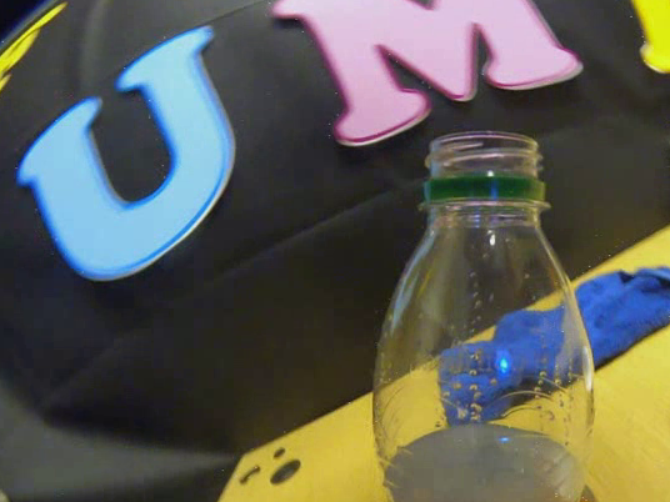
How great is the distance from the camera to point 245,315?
505 millimetres

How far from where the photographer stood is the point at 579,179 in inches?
18.84

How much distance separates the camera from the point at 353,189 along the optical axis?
1.556 feet

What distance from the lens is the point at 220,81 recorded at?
448 millimetres

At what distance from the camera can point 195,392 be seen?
0.53 m

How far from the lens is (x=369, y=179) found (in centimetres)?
47.3

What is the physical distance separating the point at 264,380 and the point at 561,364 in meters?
0.50

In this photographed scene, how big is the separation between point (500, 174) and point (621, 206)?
0.55 m

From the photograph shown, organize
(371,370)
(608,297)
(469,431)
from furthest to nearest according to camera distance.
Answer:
1. (371,370)
2. (608,297)
3. (469,431)

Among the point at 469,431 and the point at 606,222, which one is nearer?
the point at 469,431

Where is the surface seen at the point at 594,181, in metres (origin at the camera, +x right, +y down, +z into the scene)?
(0.347, -0.128, 0.479)

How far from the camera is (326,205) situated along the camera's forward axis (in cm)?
47.7

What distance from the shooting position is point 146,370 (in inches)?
20.65

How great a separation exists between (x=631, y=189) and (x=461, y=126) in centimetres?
28.8

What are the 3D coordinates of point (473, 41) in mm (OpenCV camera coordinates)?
(138, -313, 434)

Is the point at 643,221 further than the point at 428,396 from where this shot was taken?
Yes

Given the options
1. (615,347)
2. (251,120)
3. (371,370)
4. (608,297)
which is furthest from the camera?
(371,370)

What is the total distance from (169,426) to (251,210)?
38.9 centimetres

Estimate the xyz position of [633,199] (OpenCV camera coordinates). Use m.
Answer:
(0.429, -0.112, 0.485)

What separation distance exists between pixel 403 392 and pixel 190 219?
0.44 m

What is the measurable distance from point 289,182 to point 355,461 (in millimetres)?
358

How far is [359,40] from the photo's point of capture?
43.6cm
